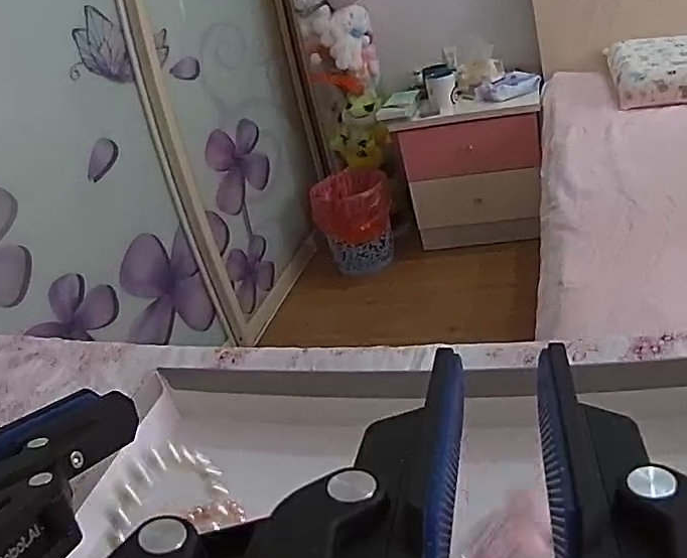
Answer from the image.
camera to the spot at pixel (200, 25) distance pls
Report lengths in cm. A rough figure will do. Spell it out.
one hundred sixty-eight centimetres
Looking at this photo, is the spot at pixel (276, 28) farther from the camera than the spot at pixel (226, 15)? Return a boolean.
true
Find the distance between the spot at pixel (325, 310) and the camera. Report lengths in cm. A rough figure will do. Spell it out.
one hundred ninety-two centimetres
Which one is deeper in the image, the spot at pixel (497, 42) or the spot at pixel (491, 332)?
the spot at pixel (497, 42)
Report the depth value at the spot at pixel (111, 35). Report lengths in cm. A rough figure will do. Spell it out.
one hundred thirty-six centimetres
